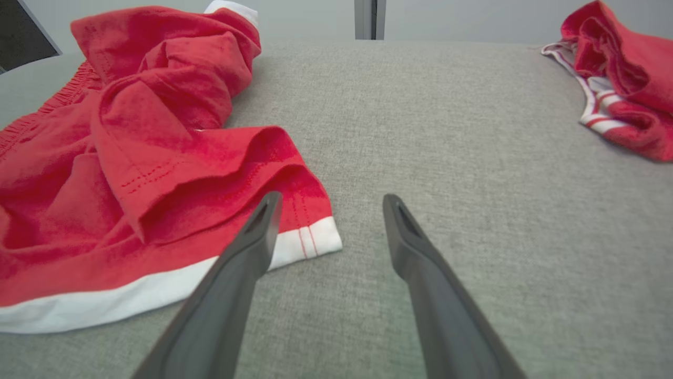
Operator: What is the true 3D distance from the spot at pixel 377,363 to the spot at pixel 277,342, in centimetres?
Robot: 3.8 centimetres
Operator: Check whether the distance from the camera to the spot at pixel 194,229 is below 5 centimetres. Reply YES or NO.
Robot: NO
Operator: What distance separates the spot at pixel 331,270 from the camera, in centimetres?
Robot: 11.2 centimetres
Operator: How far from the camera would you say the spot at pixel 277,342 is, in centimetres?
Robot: 9.7 centimetres
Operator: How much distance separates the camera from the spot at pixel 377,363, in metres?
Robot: 0.091 metres
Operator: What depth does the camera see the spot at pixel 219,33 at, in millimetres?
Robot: 180 millimetres
